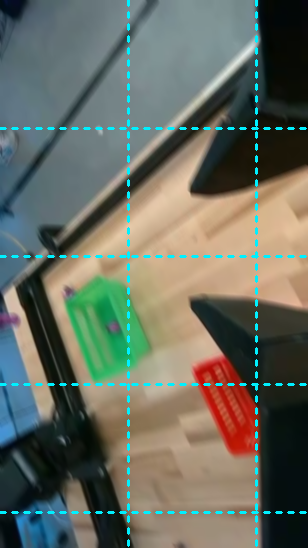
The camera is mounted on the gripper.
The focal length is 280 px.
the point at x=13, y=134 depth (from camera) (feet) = 7.5
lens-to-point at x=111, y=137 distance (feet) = 5.4
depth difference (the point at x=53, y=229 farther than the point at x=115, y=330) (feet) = 0.3
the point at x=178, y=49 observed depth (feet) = 4.5
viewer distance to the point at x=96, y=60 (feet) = 5.6
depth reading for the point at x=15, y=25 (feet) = 7.2
